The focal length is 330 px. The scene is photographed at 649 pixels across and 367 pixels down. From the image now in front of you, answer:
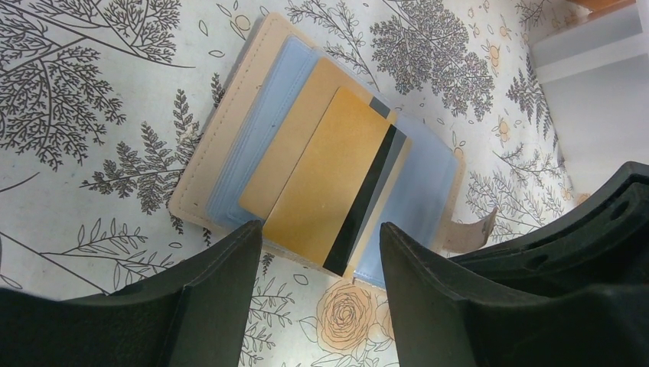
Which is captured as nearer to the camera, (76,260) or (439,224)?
(76,260)

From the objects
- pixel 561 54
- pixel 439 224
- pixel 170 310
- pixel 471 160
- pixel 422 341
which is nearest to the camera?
pixel 170 310

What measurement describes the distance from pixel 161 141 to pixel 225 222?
4.4 centimetres

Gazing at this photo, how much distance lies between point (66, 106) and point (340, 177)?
0.383 ft

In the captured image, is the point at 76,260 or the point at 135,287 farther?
the point at 76,260

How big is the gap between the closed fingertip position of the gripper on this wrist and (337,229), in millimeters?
18

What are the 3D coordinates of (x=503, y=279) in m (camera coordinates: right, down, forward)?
(0.074, 0.039, 0.137)

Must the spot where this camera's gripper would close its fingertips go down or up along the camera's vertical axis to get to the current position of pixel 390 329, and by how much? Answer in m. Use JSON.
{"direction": "down", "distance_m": 0.066}

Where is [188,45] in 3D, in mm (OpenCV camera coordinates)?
(-61, -63, 144)

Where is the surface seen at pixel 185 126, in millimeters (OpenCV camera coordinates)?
(-61, -26, 142)

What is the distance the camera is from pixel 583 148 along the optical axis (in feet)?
0.945

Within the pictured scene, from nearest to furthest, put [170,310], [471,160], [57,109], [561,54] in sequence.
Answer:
[170,310] < [57,109] < [471,160] < [561,54]

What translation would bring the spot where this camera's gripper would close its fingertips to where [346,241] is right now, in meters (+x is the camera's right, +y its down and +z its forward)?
(0.012, 0.009, 0.018)

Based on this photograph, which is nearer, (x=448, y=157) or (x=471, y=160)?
(x=448, y=157)

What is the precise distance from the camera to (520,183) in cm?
27.0

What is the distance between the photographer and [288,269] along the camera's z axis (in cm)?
16.4

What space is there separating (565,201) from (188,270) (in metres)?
0.343

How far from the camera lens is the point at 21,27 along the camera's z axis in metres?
0.116

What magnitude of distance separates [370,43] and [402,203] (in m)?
0.097

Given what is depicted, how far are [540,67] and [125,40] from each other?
30.4cm

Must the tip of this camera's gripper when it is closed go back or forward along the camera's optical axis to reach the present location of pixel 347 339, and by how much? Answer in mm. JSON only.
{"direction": "forward", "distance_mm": 31}

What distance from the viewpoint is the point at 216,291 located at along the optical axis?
0.087 meters

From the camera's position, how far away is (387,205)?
0.183 m

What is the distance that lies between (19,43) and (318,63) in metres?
0.117

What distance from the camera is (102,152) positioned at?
5.00 inches

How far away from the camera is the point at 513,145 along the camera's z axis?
26.7 centimetres

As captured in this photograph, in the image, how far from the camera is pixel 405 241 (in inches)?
4.50
